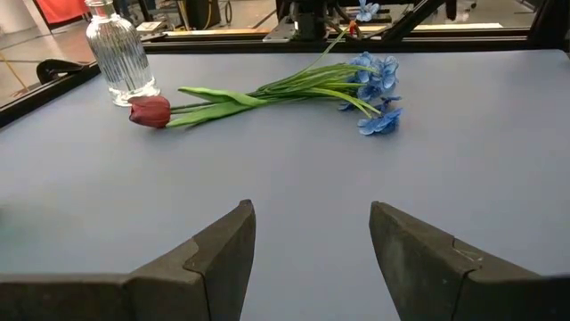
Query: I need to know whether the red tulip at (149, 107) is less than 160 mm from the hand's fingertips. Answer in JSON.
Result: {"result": false}
